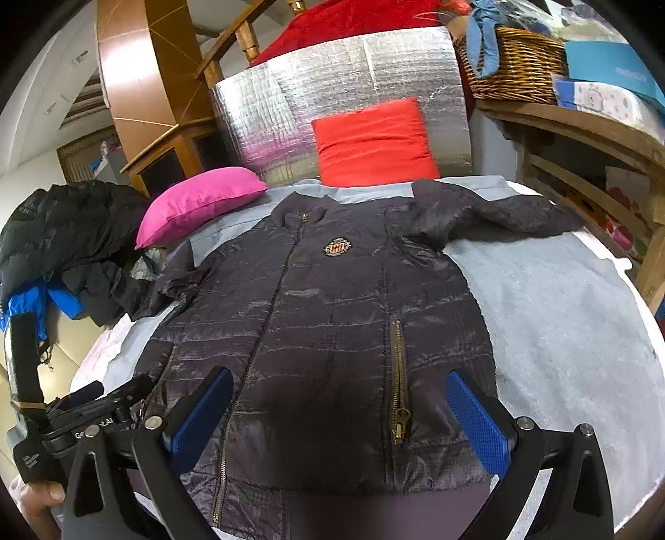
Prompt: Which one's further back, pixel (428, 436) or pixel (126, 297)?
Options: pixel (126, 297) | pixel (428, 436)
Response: pixel (126, 297)

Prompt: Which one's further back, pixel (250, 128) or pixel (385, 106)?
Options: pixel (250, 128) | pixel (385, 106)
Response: pixel (250, 128)

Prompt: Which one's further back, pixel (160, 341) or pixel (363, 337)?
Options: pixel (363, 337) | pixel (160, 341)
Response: pixel (160, 341)

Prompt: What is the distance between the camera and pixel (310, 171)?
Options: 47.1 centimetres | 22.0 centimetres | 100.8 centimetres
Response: 100.8 centimetres

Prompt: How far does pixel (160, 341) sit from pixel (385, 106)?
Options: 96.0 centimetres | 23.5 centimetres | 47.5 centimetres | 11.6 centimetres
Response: 96.0 centimetres

